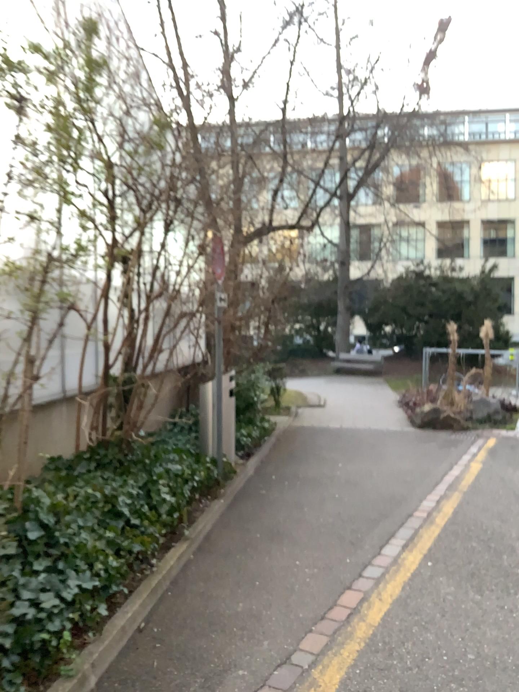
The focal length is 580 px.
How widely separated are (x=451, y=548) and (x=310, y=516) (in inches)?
43.0

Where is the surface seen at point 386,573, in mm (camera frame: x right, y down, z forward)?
(792, 1449, 3578)

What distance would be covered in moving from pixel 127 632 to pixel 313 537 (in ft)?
5.57

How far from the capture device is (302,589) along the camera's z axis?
3344 mm

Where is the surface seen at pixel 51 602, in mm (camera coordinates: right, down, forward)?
(-891, 1138, 2494)

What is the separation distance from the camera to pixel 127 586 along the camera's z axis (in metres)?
3.13

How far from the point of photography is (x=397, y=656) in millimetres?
2682

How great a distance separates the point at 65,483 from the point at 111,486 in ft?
0.97

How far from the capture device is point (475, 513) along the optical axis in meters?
4.59

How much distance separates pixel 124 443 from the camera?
15.2 feet

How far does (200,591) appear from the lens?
3275 millimetres

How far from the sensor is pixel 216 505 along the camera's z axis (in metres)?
4.65

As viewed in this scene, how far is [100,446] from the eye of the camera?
450 centimetres

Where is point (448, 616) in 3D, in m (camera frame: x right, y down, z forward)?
(1.00, 1.46, 3.05)

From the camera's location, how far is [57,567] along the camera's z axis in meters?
2.71

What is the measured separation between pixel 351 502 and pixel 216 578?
175cm
